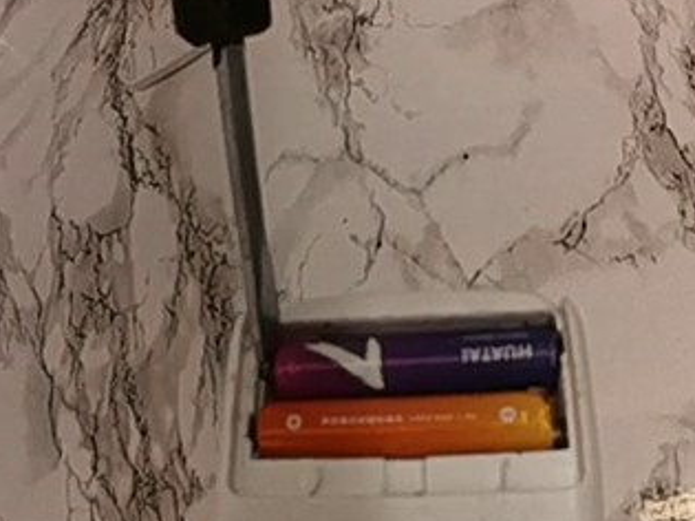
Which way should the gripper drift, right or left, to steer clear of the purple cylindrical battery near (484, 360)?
Left
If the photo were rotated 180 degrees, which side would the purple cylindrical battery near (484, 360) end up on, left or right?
Left
